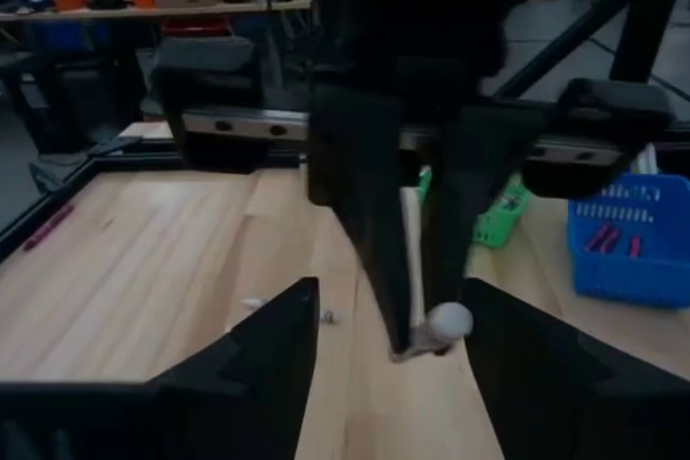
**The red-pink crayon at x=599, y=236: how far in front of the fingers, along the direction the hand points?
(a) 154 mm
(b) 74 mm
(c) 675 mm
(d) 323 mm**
(d)

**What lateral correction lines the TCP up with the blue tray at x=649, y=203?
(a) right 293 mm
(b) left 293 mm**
(a)

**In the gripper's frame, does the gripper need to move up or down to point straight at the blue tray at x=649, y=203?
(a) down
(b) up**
(a)

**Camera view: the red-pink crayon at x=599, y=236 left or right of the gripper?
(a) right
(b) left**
(a)

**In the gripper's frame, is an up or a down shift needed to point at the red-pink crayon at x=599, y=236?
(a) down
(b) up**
(a)

